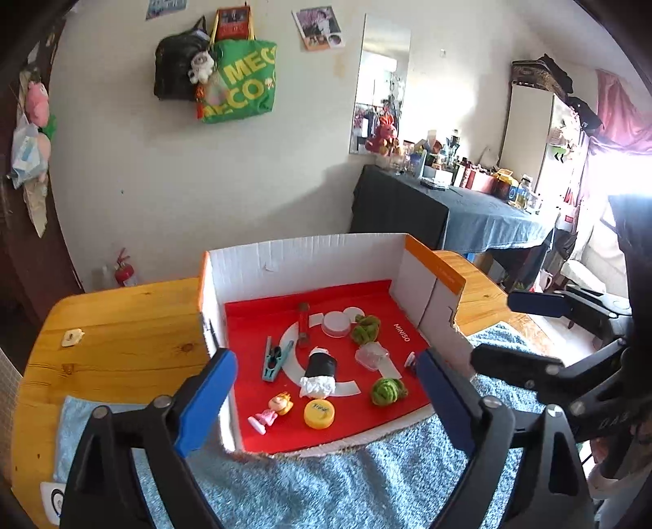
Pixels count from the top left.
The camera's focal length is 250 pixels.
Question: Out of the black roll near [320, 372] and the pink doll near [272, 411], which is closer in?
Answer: the pink doll

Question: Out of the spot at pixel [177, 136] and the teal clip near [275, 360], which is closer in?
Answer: the teal clip near [275, 360]

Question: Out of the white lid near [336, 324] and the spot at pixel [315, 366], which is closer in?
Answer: the spot at pixel [315, 366]

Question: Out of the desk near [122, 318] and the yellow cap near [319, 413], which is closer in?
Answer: the yellow cap

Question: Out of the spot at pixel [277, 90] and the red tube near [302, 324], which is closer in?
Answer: the red tube near [302, 324]

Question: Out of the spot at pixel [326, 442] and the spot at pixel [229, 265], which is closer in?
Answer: the spot at pixel [326, 442]

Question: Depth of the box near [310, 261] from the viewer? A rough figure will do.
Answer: 330 millimeters

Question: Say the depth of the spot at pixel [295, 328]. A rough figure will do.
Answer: 329 millimeters

